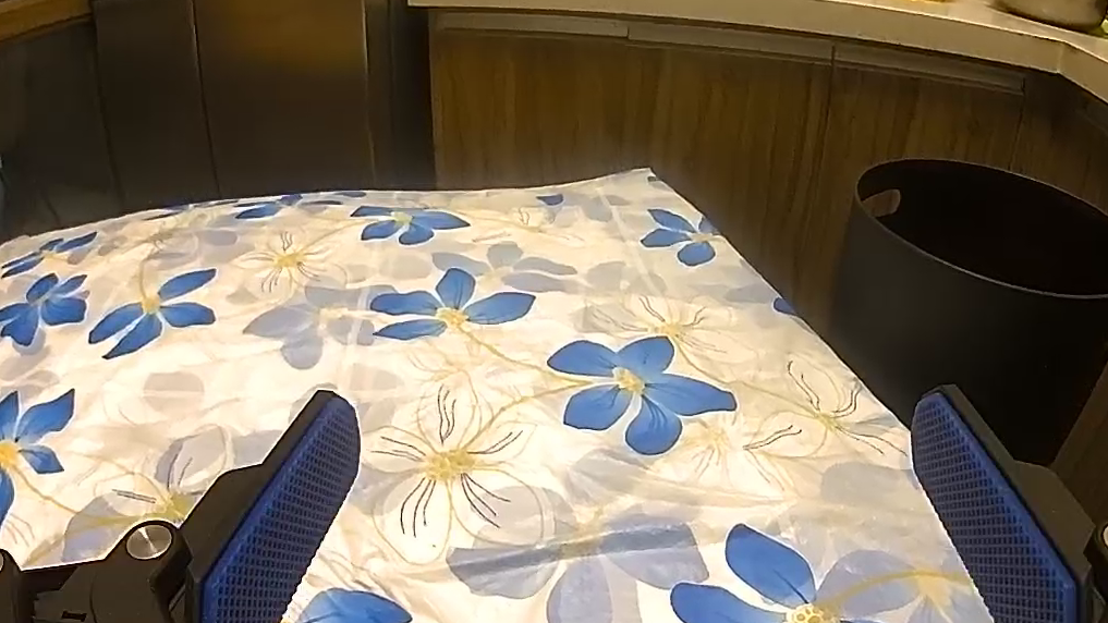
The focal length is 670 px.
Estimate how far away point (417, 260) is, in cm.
47.1
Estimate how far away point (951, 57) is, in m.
0.87
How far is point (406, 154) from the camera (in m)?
1.05
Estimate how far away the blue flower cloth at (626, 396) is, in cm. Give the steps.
Real size ~ 8.8 cm
Edges: (569, 399), (729, 392)
Apparent size = sqrt((729 - 569)**2 + (399 - 392)**2) = 160 px
Distance = focal length * real size / apparent size = 670 * 8.8 / 160 = 36.9 cm
